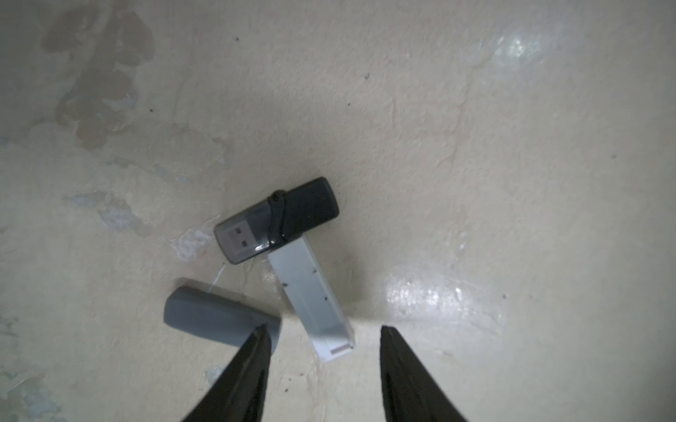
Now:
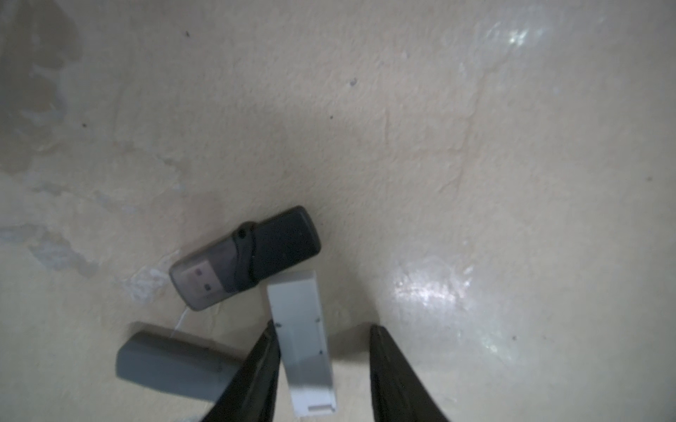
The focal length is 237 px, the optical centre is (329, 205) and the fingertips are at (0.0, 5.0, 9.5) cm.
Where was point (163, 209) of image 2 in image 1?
[209, 179]
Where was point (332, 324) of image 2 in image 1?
[346, 281]
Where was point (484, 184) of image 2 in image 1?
[475, 160]
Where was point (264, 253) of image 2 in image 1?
[293, 215]
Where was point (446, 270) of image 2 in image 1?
[444, 234]
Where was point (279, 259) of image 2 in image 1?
[305, 220]
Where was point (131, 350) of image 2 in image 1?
[177, 298]
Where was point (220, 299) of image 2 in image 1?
[254, 254]
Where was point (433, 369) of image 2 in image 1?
[435, 324]
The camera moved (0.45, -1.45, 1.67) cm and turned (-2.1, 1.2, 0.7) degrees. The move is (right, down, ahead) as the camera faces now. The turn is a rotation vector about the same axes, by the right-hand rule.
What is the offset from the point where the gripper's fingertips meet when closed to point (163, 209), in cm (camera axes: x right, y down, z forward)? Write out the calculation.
In image 1: (209, 179)
Lens distortion: small
Without the rotation = (209, 179) rotated by (2.1, -1.2, -0.7) degrees = (202, 171)
Disparity in x = 202 − 163 = 39 px
Pixels from centre = 202 − 329 = -127 px
Depth = (focal length × move right − pixels from centre × move ahead) ÷ disparity = (237 × 0.45 − (-127) × 1.67) ÷ 39 = (106.65 − (-212.09)) ÷ 39 = 318.74 ÷ 39 = 8.2 cm
Right of the camera = (x − centre x) × depth ÷ focal length = (163 − 329) × 8.2 ÷ 237 = -5.7 cm
Down from the camera = (y − centre y) × depth ÷ focal length = (209 − 205) × 8.2 ÷ 237 = 0.1 cm
From the fingertips = (right, down, depth) − fingertips = (-5.7, 0.1, 8.2) − (0.0, 5.0, 9.5) = (-5.7, -4.9, -1.3) cm
Between the fingers? no
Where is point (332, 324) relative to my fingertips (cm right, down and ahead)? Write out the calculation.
In image 1: (346, 281)
Lens distortion: small
Without the rotation = (346, 281) rotated by (2.1, -1.2, -0.7) degrees = (342, 271)
Disparity in y = 271 − 324 = -53 px
Pixels from centre = 271 − 205 = 66 px
Depth = (focal length × move down − pixels from centre × move ahead) ÷ disparity = (237 × (-1.45) − 66 × 1.67) ÷ (-53) = (-343.65 − 110.22) ÷ (-53) = -453.87 ÷ (-53) = 8.6 cm
Right of the camera ≈ 0.1 cm
Down from the camera ≈ 4.0 cm
From the fingertips = (right, down, depth) − fingertips = (0.1, 4.0, 8.6) − (0.0, 5.0, 9.5) = (0.1, -1.0, -0.9) cm
Between the fingers? maybe
